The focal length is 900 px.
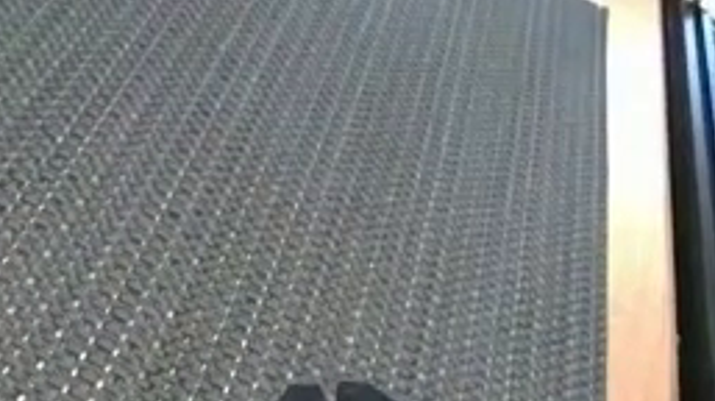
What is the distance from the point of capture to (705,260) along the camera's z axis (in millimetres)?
374

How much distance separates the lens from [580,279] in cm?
34.2

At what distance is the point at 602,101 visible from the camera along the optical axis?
43.4 centimetres

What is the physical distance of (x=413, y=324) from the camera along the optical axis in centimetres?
28.6

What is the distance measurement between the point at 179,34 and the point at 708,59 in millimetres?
305

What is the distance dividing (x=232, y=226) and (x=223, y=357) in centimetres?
4.8

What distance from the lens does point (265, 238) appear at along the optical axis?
27.9 cm

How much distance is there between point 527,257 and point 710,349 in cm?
7.0

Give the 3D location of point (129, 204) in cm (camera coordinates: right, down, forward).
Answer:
(-6.8, 0.1, 26.0)

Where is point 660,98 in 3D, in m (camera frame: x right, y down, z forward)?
(0.142, -0.048, 0.465)

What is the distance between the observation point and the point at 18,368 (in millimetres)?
207

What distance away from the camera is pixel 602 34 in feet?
1.570

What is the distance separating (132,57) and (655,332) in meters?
0.210

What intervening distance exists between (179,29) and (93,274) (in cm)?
12.0

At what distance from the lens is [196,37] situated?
327mm

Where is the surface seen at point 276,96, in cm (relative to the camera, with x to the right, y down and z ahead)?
(-3.0, -3.7, 32.7)

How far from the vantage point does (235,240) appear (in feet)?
0.891
